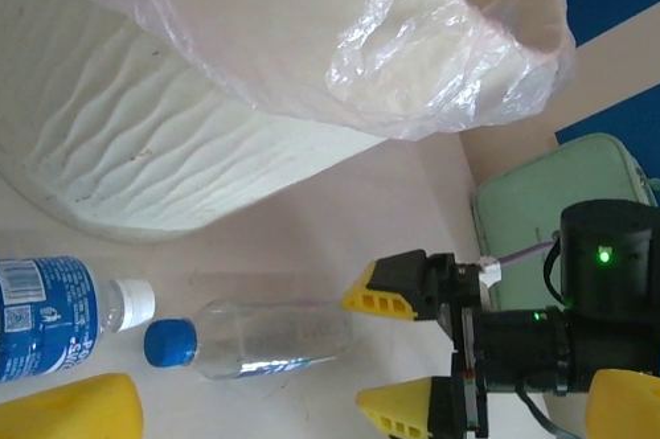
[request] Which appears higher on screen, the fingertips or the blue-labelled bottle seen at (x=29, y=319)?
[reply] the blue-labelled bottle seen at (x=29, y=319)
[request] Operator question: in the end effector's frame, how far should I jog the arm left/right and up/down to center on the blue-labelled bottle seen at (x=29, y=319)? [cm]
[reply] left: 16.3 cm; down: 8.9 cm
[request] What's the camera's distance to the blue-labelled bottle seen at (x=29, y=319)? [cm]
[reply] roughly 25.5 cm
